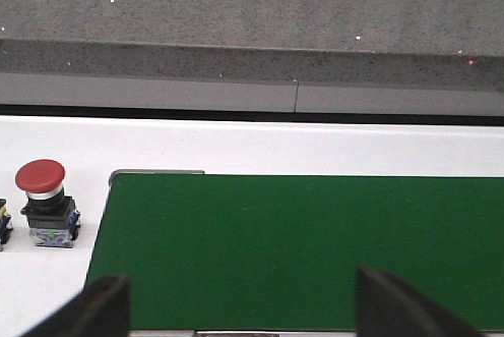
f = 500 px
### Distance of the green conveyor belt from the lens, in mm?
360 millimetres

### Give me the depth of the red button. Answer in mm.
405 millimetres

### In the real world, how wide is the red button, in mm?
37 millimetres

